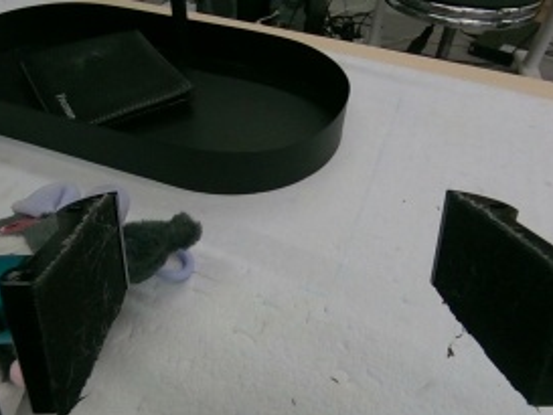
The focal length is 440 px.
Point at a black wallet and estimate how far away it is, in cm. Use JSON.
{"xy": [104, 77], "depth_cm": 30.4}
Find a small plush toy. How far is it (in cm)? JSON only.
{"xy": [161, 243], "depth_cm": 17.7}
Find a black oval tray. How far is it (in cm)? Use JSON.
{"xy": [221, 169], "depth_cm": 23.8}
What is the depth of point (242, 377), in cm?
17.8
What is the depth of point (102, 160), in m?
0.264
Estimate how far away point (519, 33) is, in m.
1.703
